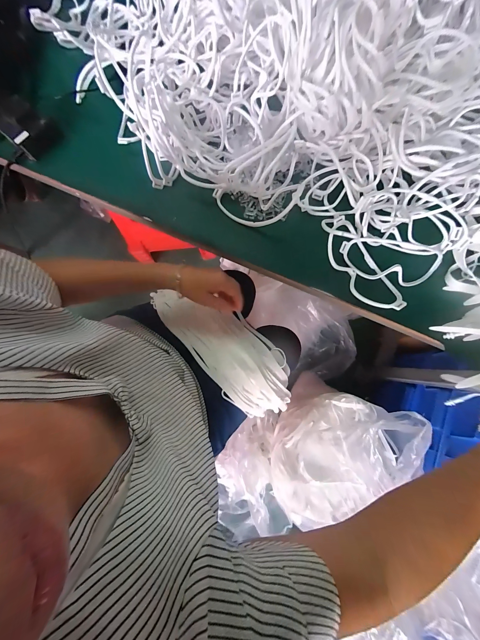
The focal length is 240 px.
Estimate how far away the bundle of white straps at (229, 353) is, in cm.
51.3
